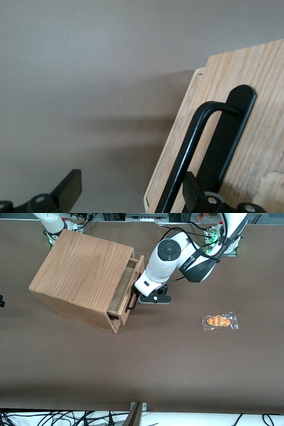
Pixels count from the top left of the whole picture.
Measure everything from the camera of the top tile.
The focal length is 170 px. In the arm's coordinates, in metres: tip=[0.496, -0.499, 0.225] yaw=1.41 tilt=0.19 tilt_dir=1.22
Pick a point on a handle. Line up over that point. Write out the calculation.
Handle: at (195, 128)
Where the gripper would land: (118, 112)
Error right in the image ≈ 0.050 m
Error up in the image ≈ 0.040 m (measured in the arm's xy plane; from this camera angle, the point appears below the landing spot)
Image right, in the arm's axes = (cos(yaw), sin(yaw)) = (cos(1.41), sin(1.41)) = (0.160, 0.987)
Image up, in the arm's axes = (-sin(yaw), cos(yaw)) = (-0.987, 0.160)
Move = error right × image right + error up × image up = 0.050 × (0.160, 0.987) + 0.040 × (-0.987, 0.160) = (-0.031, 0.056) m
Goal = tip + move = (0.496, -0.499) + (-0.031, 0.056) = (0.465, -0.443) m
Distance to move = √((-0.031)² + 0.056²) = 0.064 m
Lined up already (within 0.02 m)? 0.064 ≥ 0.02, so no
